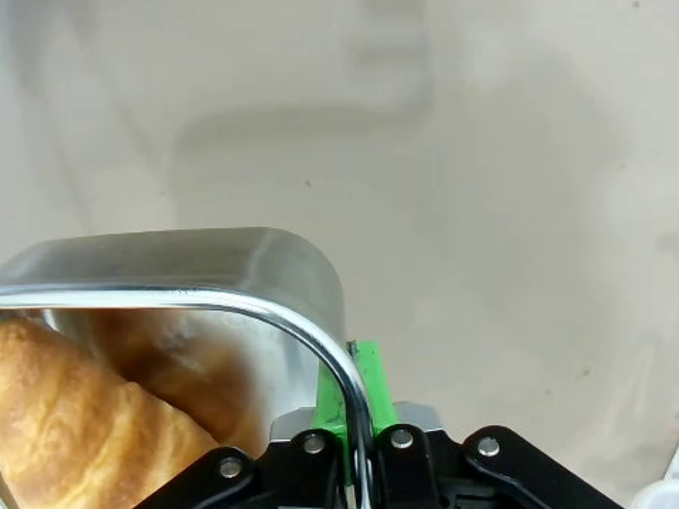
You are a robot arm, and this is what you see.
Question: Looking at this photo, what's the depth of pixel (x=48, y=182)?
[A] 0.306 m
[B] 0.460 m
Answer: A

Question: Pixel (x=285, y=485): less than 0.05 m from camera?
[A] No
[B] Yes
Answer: A

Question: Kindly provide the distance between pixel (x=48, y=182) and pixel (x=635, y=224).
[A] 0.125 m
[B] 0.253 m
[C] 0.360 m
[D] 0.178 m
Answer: C

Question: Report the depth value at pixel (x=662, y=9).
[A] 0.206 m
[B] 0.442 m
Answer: A

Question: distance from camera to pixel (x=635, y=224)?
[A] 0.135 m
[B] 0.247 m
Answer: B

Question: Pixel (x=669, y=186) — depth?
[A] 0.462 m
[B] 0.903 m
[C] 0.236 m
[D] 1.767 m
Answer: C

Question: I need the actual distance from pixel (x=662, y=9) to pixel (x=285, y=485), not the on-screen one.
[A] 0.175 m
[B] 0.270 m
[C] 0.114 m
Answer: B

